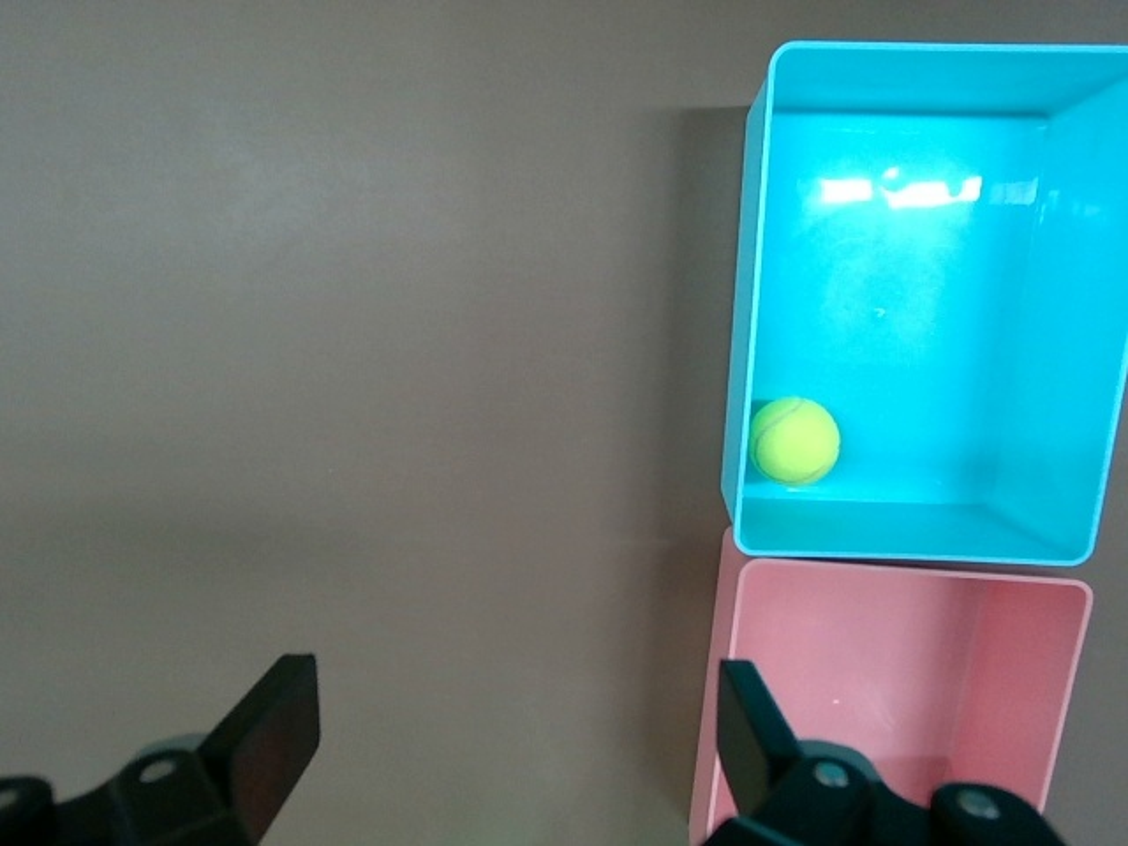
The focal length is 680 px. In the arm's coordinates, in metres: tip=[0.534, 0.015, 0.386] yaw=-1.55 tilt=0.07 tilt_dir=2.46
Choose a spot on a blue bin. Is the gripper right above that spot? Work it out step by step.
Blue bin: pixel (917, 529)
Spot straight below the gripper: (570, 420)
Offset right in the picture ≈ 0.254 m
Offset up in the picture ≈ -0.074 m
Picture right, in the arm's axes = (cos(yaw), sin(yaw)) = (cos(-1.55), sin(-1.55)) = (0.021, -1.000)
Picture up, in the arm's axes = (-sin(yaw), cos(yaw)) = (1.000, 0.021)
Move = offset right * picture right + offset up * picture up = 0.254 * (0.021, -1.000) + (-0.074) * (1.000, 0.021) = (-0.069, -0.256) m
Target = tip + move = (0.534, 0.015) + (-0.069, -0.256) = (0.465, -0.241) m
Length of the move = sqrt((-0.069)^2 + (-0.256)^2) = 0.265 m
Lined up (within 0.02 m)? 0.265 >= 0.02, so no
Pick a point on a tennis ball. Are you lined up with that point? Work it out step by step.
Tennis ball: pixel (795, 439)
Spot straight below the gripper: (570, 420)
Offset right in the picture ≈ 0.161 m
Offset up in the picture ≈ -0.006 m
Picture right, in the arm's axes = (cos(yaw), sin(yaw)) = (cos(-1.55), sin(-1.55)) = (0.021, -1.000)
Picture up, in the arm's axes = (-sin(yaw), cos(yaw)) = (1.000, 0.021)
Move = offset right * picture right + offset up * picture up = 0.161 * (0.021, -1.000) + (-0.006) * (1.000, 0.021) = (-0.003, -0.161) m
Target = tip + move = (0.534, 0.015) + (-0.003, -0.161) = (0.531, -0.146) m
Length of the move = sqrt((-0.003)^2 + (-0.161)^2) = 0.161 m
Lined up (within 0.02 m)? 0.161 >= 0.02, so no
